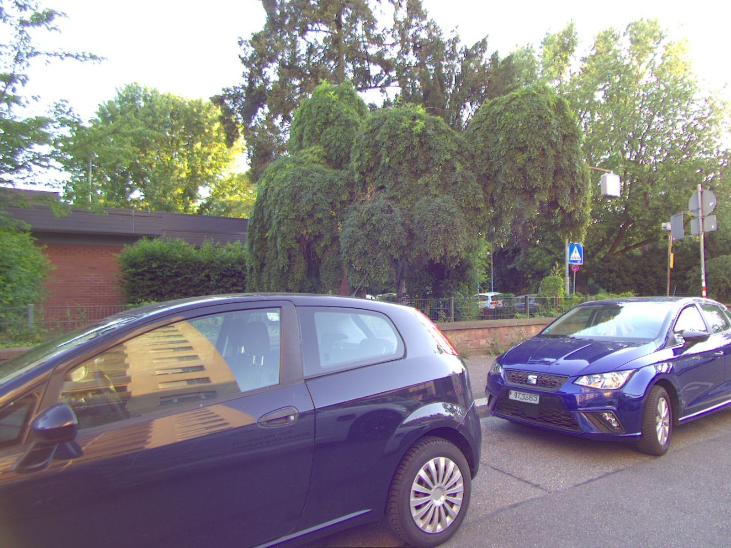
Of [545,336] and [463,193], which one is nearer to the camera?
[545,336]

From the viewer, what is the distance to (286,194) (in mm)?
9854

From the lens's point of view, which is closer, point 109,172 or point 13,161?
point 13,161

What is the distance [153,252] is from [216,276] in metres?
2.35

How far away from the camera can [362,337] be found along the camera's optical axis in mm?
3886

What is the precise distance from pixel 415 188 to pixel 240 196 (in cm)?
3779

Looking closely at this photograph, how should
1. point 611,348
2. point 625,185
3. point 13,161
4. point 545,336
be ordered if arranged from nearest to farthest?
point 611,348 → point 545,336 → point 13,161 → point 625,185

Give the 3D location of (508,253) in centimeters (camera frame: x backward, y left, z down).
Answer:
(-4009, -1281, -180)

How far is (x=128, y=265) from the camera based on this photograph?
13.1m

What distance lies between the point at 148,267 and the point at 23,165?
17.0 feet

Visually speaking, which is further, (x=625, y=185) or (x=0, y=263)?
(x=625, y=185)

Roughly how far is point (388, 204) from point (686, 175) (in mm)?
26330

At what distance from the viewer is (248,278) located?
11404mm

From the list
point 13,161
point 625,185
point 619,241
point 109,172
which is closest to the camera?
point 13,161

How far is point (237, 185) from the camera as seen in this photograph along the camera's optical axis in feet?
141

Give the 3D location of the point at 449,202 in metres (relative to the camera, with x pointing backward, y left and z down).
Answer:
(-8.95, -1.68, -1.38)

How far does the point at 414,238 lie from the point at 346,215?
145 cm

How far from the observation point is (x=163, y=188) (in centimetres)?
4131

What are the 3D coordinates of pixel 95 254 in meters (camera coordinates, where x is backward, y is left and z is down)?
(-15.13, 8.96, -0.64)

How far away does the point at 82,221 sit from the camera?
46.6 feet

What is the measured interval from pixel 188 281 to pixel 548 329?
37.6 ft

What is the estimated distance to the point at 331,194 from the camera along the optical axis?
9.95 m

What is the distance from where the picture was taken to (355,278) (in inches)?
357
